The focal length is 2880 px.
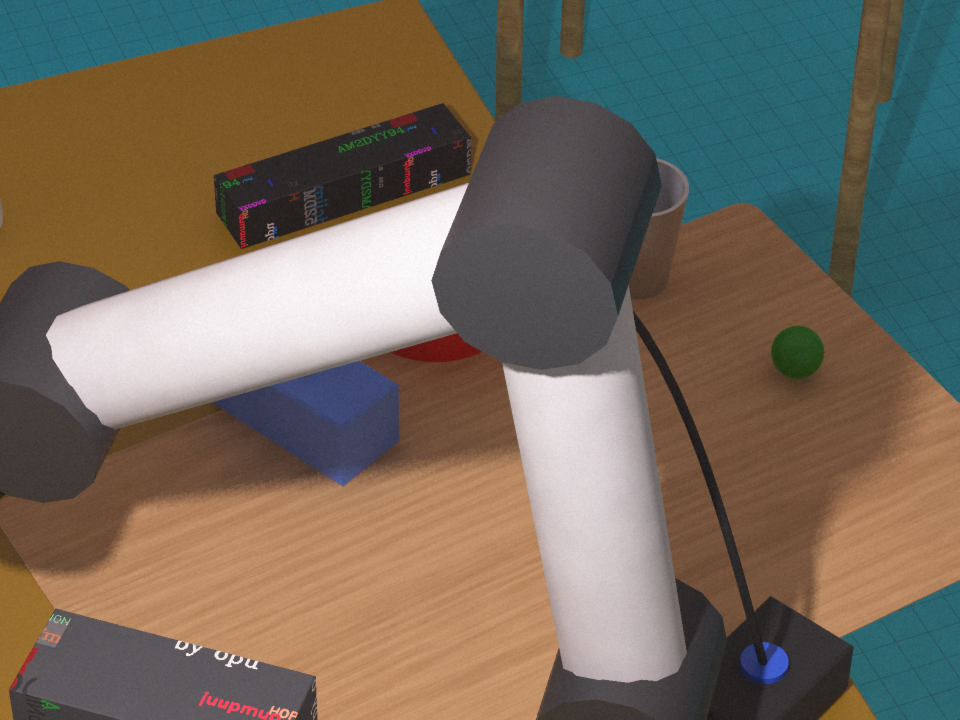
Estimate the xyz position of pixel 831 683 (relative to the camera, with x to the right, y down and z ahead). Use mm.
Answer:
(219, 201, 1792)

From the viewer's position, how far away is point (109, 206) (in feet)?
7.069

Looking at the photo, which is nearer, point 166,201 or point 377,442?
point 377,442

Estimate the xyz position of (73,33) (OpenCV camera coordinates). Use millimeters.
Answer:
(-502, -403, 3557)

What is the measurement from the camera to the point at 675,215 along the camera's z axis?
79.91 inches

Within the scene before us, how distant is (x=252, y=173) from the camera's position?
6.970ft

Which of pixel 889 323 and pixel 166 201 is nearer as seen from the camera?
pixel 166 201

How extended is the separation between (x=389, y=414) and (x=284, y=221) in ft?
0.784

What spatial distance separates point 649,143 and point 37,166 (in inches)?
52.93

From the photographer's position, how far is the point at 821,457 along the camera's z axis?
1971mm

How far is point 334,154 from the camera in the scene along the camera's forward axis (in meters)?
2.141

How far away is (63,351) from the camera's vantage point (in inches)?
61.90

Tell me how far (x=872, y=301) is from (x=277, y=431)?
1387 millimetres

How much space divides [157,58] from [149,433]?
0.420 metres

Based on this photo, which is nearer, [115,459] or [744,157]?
[115,459]

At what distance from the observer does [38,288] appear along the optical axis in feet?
5.304

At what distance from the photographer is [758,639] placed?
1.739 metres
